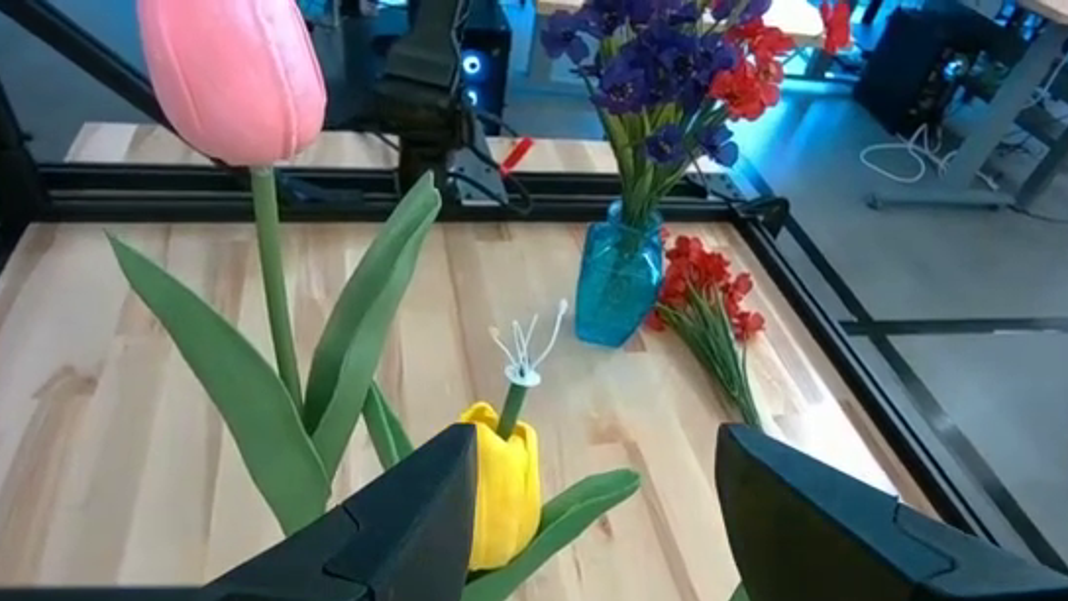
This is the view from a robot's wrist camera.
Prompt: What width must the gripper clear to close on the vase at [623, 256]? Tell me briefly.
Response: 66 mm, roughly.

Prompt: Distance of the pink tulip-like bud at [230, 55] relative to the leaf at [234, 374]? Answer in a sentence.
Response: I get 66 mm.

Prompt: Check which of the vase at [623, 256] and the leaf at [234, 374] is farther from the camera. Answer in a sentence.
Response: The vase sits farther back.

